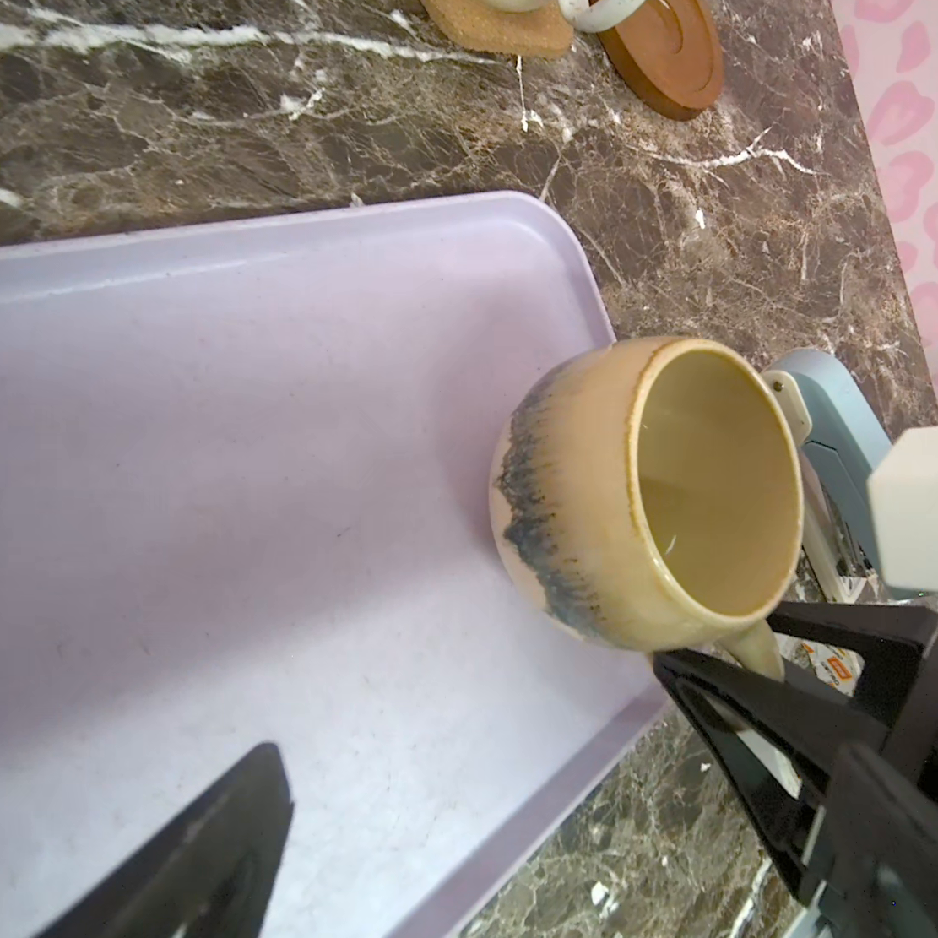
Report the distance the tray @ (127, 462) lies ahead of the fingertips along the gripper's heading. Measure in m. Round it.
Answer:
The tray @ (127, 462) is 0.08 m ahead.
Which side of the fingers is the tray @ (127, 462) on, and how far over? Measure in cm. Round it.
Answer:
Estimate: 12 cm left.
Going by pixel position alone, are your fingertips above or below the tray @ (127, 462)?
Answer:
In the shot, the fingertips are below the tray @ (127, 462).
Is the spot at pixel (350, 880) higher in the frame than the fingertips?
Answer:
No.
